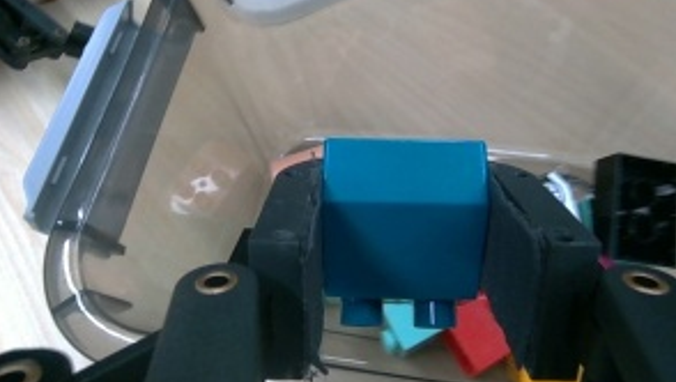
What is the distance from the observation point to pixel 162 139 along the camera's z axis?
0.19 m

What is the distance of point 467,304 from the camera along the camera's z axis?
0.22 metres

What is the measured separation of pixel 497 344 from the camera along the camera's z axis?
0.686ft

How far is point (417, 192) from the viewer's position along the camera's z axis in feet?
0.31

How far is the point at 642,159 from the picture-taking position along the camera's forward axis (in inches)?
8.58

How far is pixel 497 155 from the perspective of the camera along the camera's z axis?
0.29m

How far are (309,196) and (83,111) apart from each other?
114 millimetres

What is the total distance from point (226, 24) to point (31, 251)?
0.586 feet

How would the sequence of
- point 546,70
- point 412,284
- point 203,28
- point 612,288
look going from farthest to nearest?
1. point 546,70
2. point 203,28
3. point 412,284
4. point 612,288

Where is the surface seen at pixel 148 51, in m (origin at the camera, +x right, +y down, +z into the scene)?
(-0.067, -0.050, 0.178)

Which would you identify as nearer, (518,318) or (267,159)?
(518,318)

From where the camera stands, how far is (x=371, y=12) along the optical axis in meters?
0.22

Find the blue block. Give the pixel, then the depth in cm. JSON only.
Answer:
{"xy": [401, 222], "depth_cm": 9.6}

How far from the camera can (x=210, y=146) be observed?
8.75 inches

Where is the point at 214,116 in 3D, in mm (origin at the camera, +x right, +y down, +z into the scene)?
(-55, -33, 224)

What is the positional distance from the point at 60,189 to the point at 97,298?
37 mm

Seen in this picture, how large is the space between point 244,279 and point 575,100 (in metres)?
0.23

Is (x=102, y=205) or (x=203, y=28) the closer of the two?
(x=102, y=205)
